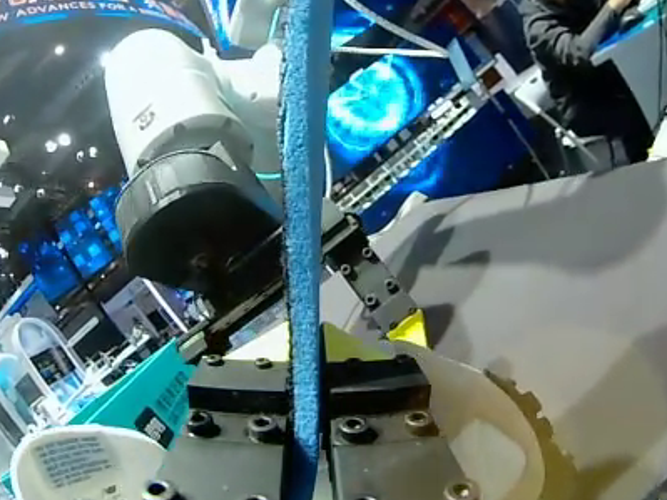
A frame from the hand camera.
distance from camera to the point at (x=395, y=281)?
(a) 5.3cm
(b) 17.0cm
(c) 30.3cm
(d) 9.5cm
b
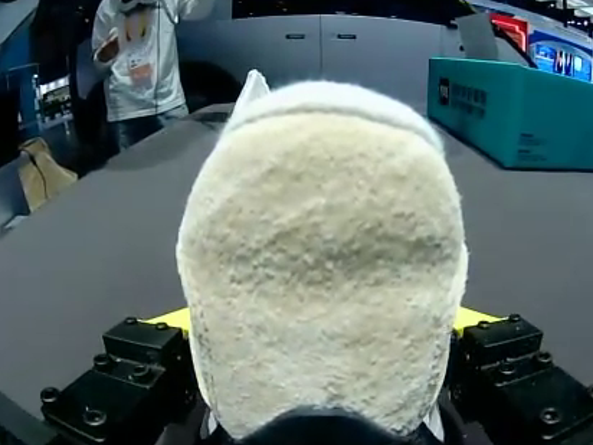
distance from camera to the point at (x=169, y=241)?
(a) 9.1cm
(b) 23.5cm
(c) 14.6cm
b
